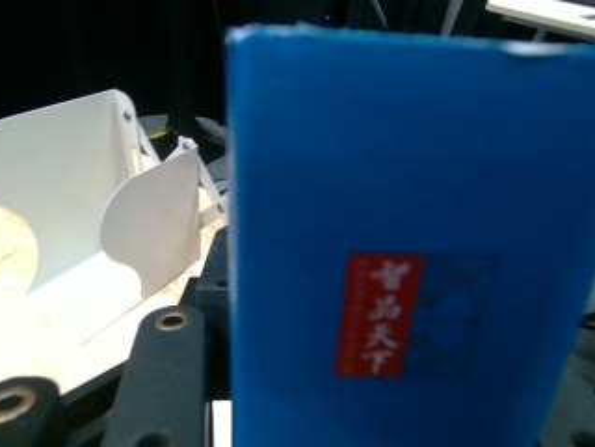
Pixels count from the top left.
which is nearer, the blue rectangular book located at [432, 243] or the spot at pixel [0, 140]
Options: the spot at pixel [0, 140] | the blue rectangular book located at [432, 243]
the blue rectangular book located at [432, 243]

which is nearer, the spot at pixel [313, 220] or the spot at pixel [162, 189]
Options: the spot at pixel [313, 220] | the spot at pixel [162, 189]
the spot at pixel [313, 220]

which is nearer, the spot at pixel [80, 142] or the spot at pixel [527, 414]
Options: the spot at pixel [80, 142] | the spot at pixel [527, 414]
the spot at pixel [527, 414]

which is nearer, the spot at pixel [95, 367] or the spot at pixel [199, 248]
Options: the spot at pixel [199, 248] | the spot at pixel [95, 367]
the spot at pixel [95, 367]

